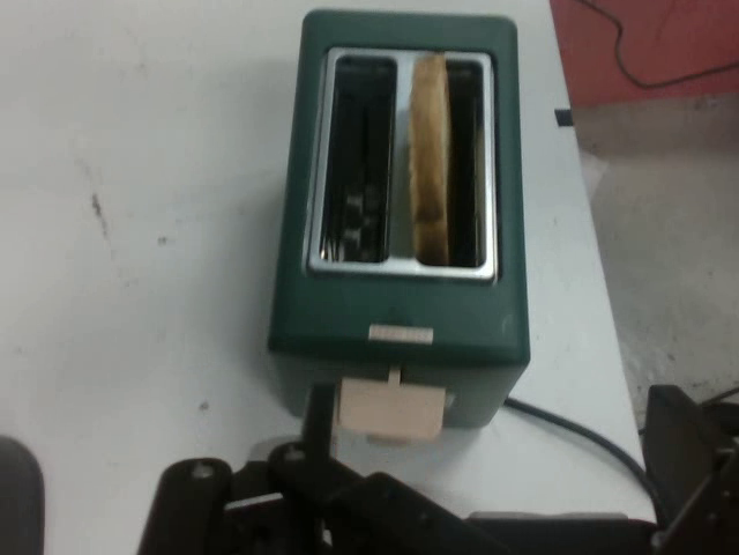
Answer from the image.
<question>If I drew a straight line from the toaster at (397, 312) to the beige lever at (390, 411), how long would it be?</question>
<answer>It's about 4.7 centimeters.</answer>
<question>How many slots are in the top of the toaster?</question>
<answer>Two</answer>
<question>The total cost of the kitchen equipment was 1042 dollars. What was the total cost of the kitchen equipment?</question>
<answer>The total cost was 1042 dollars.</answer>
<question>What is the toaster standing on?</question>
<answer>A white table</answer>
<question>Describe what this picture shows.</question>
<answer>A dark green toaster with a beige lever and a slice of bread in it stands on a white table, with black gripper parts in the foreground.</answer>
